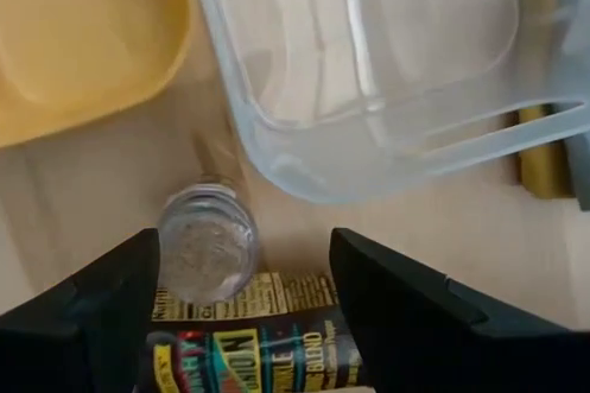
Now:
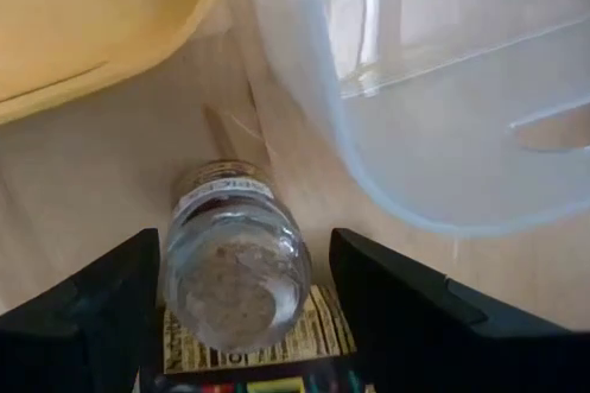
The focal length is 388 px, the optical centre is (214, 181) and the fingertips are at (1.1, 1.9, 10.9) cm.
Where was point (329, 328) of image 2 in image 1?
[280, 295]
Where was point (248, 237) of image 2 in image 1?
[209, 218]
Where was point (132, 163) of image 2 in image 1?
[136, 177]
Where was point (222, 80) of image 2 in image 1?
[207, 115]
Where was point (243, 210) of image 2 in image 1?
[209, 201]
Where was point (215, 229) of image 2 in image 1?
[185, 212]
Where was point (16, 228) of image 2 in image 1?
[44, 221]
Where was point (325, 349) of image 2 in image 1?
[277, 309]
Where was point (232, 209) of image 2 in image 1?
[200, 200]
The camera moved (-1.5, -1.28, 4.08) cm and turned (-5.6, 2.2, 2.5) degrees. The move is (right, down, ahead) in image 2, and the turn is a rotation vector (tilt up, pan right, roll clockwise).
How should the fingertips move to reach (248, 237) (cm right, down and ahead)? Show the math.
In image 1: (209, 218)
Lens distortion: small
With the camera's turn undone = (209, 218) rotated by (5.6, -2.2, -2.5) degrees = (195, 181)
Disparity in y = 181 − 237 = -56 px
Pixels from centre = 181 − 181 = 0 px
Depth = (focal length × move down − pixels from centre × move ahead) / disparity = (388 × (-1.28) − 0 × 4.08) / (-56) = (-496.64 − 0) / (-56) = -496.64 / (-56) = 8.9 cm
Right of the camera = (x − centre x) × depth / focal length = (248 − 214) × 8.9 / 388 = 0.8 cm
Down from the camera = (y − centre y) × depth / focal length = (237 − 181) × 8.9 / 388 = 1.3 cm
Offset = (right, down, depth) − fingertips = (0.8, 1.3, 8.9) − (1.1, 1.9, 10.9) = (-0.3, -0.6, -2.0) cm
Between the fingers? maybe
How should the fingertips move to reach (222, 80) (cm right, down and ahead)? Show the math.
In image 1: (207, 115)
Lens distortion: small
With the camera's turn undone = (207, 115) rotated by (5.6, -2.2, -2.5) degrees = (188, 76)
Disparity in x = 188 − 222 = -34 px
Pixels from centre = 188 − 214 = -26 px
Depth = (focal length × move right − pixels from centre × move ahead) / disparity = (388 × (-1.5) − (-26) × 4.08) / (-34) = (-582 − (-106.08)) / (-34) = -475.92 / (-34) = 14.0 cm
Right of the camera = (x − centre x) × depth / focal length = (222 − 214) × 14.0 / 388 = 0.3 cm
Down from the camera = (y − centre y) × depth / focal length = (80 − 181) × 14.0 / 388 = -3.6 cm
Offset = (right, down, depth) − fingertips = (0.3, -3.6, 14.0) − (1.1, 1.9, 10.9) = (-0.8, -5.5, 3.1) cm
Between the fingers? no
